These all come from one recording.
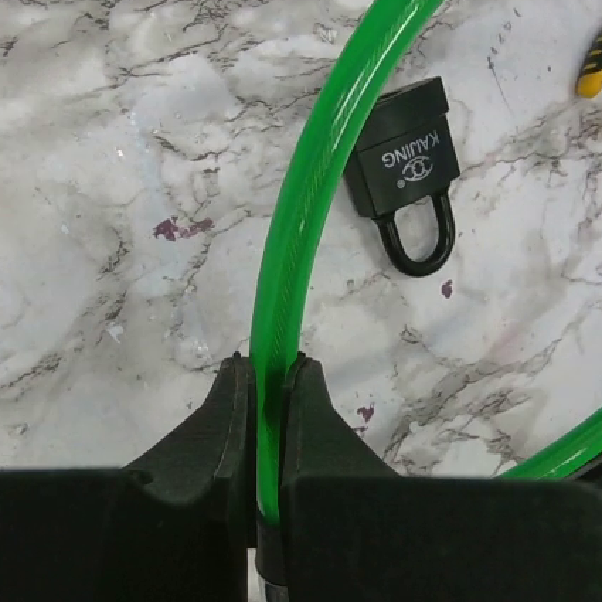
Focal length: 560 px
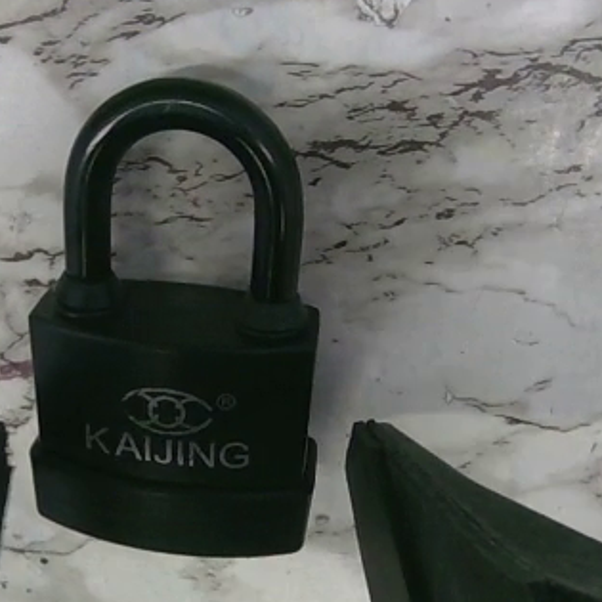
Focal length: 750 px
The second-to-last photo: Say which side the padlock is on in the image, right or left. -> right
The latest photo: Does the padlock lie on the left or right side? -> left
